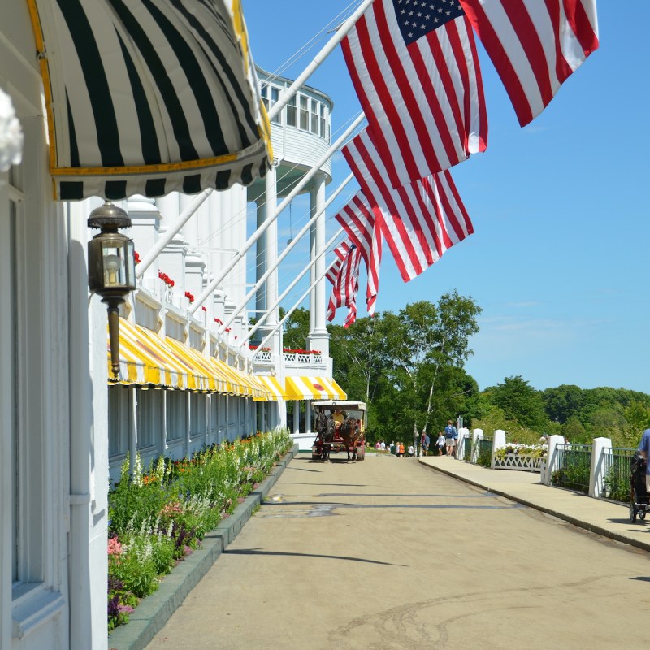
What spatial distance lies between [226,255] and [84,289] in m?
33.3

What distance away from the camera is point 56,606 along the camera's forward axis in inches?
222

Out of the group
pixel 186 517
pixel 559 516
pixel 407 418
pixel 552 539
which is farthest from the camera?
pixel 407 418

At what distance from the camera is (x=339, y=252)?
1057 inches

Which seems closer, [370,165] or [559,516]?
[370,165]

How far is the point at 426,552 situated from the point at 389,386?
221 feet

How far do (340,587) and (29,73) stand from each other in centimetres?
652

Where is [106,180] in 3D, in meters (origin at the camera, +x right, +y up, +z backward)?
(-1.35, 0.89, -5.73)

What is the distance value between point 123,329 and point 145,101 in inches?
292

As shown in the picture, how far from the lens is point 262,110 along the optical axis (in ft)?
15.1

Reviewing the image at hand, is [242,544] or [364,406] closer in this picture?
[242,544]

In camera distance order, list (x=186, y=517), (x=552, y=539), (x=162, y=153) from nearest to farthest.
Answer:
(x=162, y=153) → (x=186, y=517) → (x=552, y=539)

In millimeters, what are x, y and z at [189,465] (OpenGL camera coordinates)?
(-2313, -2410, -15812)

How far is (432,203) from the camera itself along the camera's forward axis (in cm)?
1772

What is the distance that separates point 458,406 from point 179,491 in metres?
66.9

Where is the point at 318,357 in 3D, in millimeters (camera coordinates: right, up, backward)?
(-406, -1932, -54312)

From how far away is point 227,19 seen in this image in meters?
3.78

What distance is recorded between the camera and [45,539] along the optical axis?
221 inches

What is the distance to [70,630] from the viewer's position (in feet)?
19.8

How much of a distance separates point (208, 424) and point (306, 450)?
25.9 metres

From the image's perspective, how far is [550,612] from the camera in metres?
8.79

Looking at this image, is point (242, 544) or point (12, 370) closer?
point (12, 370)

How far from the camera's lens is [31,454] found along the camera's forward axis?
18.4 ft
